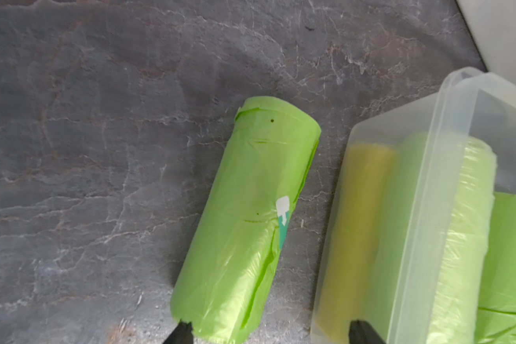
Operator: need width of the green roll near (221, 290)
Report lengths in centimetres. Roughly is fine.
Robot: 5 centimetres.
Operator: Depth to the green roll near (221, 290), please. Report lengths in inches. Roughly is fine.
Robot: 5 inches.
